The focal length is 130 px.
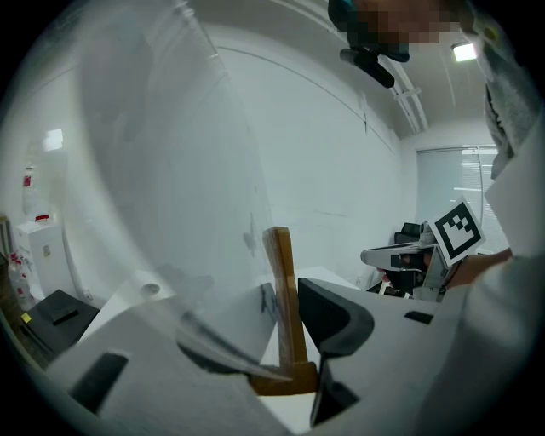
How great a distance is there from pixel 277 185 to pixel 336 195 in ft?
1.743

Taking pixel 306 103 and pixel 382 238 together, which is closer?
pixel 306 103

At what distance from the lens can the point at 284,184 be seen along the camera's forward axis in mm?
761

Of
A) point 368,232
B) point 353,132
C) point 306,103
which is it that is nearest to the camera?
point 306,103

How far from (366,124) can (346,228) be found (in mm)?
1270

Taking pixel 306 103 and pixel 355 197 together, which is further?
pixel 355 197

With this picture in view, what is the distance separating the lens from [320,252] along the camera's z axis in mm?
952

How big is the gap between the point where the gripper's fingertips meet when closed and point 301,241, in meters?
0.784

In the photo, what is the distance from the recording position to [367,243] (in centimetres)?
126.2

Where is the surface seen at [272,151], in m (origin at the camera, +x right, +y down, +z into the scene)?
(-0.003, -0.391, 0.705)

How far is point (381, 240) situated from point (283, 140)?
70.53 inches

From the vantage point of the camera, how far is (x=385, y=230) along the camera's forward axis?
1459mm

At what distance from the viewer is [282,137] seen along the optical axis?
2.364ft

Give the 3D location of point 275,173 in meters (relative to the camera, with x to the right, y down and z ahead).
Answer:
(0.017, -0.261, 0.730)

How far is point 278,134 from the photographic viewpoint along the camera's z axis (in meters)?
0.709

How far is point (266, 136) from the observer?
2.236 feet

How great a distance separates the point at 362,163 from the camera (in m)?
1.085

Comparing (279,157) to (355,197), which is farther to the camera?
(355,197)

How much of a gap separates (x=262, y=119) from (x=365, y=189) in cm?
116.2

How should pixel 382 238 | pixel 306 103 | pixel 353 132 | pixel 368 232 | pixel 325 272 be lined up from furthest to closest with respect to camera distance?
1. pixel 382 238
2. pixel 368 232
3. pixel 353 132
4. pixel 306 103
5. pixel 325 272

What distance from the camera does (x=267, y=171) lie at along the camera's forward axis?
709mm

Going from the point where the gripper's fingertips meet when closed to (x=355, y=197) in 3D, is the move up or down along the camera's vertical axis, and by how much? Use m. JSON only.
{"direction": "up", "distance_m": 0.237}

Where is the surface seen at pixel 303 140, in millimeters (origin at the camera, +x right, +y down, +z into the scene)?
(210, -528, 783)

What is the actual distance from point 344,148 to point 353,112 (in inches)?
22.46

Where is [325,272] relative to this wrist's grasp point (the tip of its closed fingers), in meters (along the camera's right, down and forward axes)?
(0.282, 0.245, 0.534)

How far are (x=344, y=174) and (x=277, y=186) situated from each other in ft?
2.148
